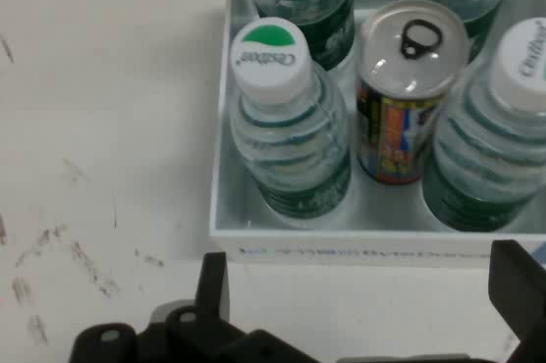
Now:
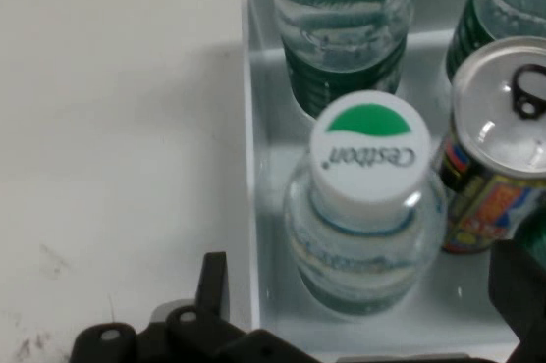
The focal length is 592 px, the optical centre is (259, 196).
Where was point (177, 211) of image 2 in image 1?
[172, 140]
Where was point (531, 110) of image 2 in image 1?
[413, 52]
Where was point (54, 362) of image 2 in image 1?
[67, 248]
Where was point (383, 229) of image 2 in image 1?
[285, 119]
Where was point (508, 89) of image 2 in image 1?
[399, 37]
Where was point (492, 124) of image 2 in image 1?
[384, 61]
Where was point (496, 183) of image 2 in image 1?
[385, 105]
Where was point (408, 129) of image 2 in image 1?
[292, 42]
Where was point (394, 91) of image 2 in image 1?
[346, 50]
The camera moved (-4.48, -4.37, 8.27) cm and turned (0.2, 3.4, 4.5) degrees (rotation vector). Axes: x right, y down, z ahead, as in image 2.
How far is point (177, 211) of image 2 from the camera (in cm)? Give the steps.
In image 1: (172, 140)
Lens distortion: small
Corrected for the turn = (172, 140) rotated by (-0.2, -3.4, -4.5) degrees = (132, 150)
Disparity in y = 150 - 211 = -61 px
Pixels from centre = 150 - 196 = -46 px
Depth = (focal length * move down - pixels from centre * move ahead) / disparity = (592 * (-4.37) - (-46) * 8.27) / (-61) = (-2587.04 - (-380.42)) / (-61) = -2206.62 / (-61) = 36.2 cm
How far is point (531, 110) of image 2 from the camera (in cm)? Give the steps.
In image 1: (413, 52)
Lens distortion: small
Corrected for the turn = (413, 52) rotated by (-0.2, -3.4, -4.5) degrees = (364, 46)
Disparity in x = 364 - 531 = -167 px
Pixels from centre = 364 - 259 = 105 px
Depth = (focal length * move right - pixels from centre * move ahead) / disparity = (592 * (-4.48) - 105 * 8.27) / (-167) = (-2652.16 - 868.35) / (-167) = -3520.51 / (-167) = 21.1 cm
